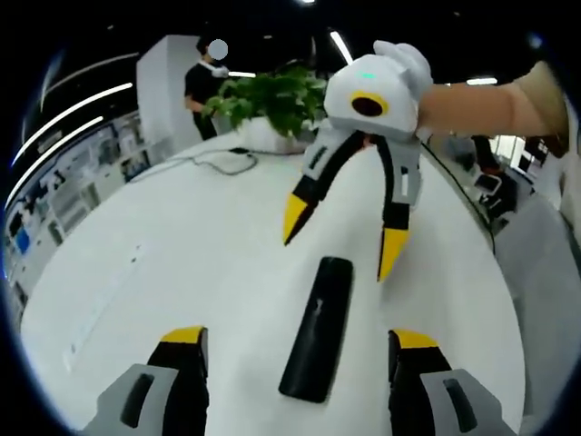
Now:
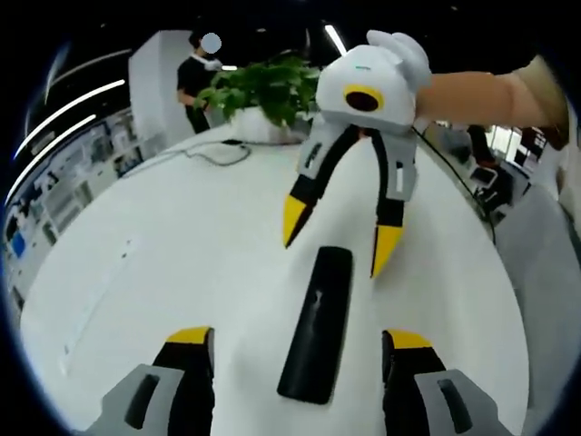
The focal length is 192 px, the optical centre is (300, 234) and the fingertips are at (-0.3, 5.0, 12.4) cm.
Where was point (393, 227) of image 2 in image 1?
[399, 230]
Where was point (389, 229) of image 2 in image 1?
[396, 232]
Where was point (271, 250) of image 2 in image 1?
[275, 257]
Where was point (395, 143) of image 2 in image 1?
[399, 149]
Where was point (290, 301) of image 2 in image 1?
[292, 308]
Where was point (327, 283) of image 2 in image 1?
[328, 292]
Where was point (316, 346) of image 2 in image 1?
[316, 349]
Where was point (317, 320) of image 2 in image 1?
[317, 325]
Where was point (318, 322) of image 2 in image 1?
[319, 327]
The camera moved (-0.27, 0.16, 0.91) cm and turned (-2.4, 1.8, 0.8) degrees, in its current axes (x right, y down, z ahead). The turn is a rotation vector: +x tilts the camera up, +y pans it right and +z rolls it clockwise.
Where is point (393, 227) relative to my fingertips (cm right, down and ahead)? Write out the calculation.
Same point in image 1: (399, 230)
Lens distortion: small
With the camera's turn undone = (399, 230) rotated by (2.4, -1.8, -0.8) degrees = (392, 221)
Disparity in y = 221 - 227 = -6 px, too small to triangulate
Estimated depth ≈ 14.9 cm
Right of the camera ≈ 7.9 cm
Down from the camera ≈ -0.6 cm
From the fingertips = (right, down, depth) - fingertips = (7.9, -0.6, 14.9) - (-0.3, 5.0, 12.4) = (8.2, -5.6, 2.5) cm
Is that point where the fingertips would close? no
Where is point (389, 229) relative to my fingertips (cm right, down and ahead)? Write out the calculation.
Same point in image 1: (396, 232)
Lens distortion: small
With the camera's turn undone = (396, 232) rotated by (2.4, -1.8, -0.8) degrees = (389, 223)
Disparity in y = 223 - 229 = -6 px, too small to triangulate
Estimated depth ≈ 15.0 cm
Right of the camera ≈ 7.6 cm
Down from the camera ≈ -0.4 cm
From the fingertips = (right, down, depth) - fingertips = (7.6, -0.4, 15.0) - (-0.3, 5.0, 12.4) = (7.9, -5.4, 2.6) cm
Is that point where the fingertips would close? no
